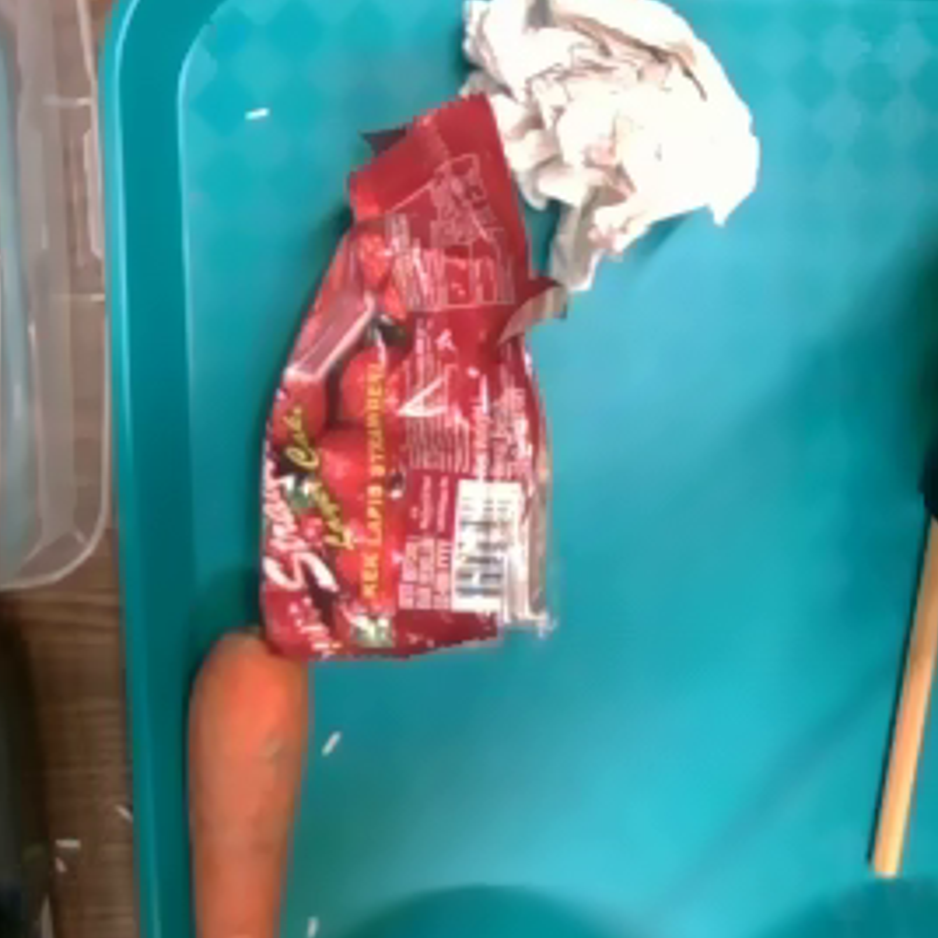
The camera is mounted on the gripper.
With pixel x increasing to the right, is the image centre's x minus the carrot's x-coordinate positive or negative? Answer in JSON.
Answer:
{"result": "positive"}
To grab the carrot from the side while staying clear of the snack wrapper, approach from its left or right side, camera's view? Answer in JSON.
Answer:
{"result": "left"}
Calling sorted(objects, key=lambda o: o.y) on pixel coordinates with y pointing down, which is last, the snack wrapper or the carrot? Answer in JSON.
Answer:
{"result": "the carrot"}
